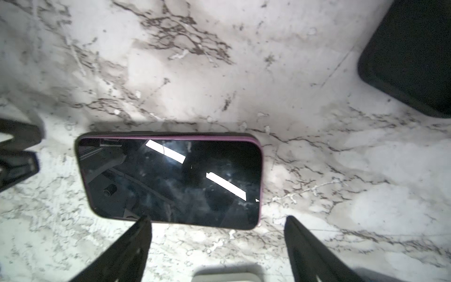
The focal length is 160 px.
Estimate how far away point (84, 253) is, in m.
0.168
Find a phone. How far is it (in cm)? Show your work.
Position in the image: (188, 178)
Opposite edges: (82, 176), (261, 182)
Apparent span = sqrt((261 - 82)^2 + (182 - 176)^2) = 179 px
Physical span ≈ 14.7 cm
Distance = focal length * physical span / apparent span = 160 * 14.7 / 179 = 13.1 cm
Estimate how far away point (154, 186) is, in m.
0.130
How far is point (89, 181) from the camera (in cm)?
13.3
